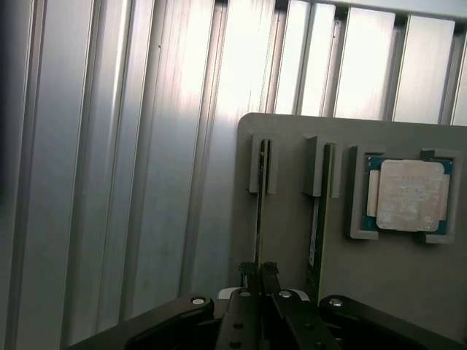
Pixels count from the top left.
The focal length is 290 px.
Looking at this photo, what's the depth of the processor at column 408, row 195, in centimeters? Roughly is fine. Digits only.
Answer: 17
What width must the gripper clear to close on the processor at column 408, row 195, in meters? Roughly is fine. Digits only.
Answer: 0.05
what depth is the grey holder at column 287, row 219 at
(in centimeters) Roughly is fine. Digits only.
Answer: 19
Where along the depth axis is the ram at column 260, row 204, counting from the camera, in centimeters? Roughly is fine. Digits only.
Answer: 17
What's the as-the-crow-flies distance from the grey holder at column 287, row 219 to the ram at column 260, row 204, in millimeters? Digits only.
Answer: 31
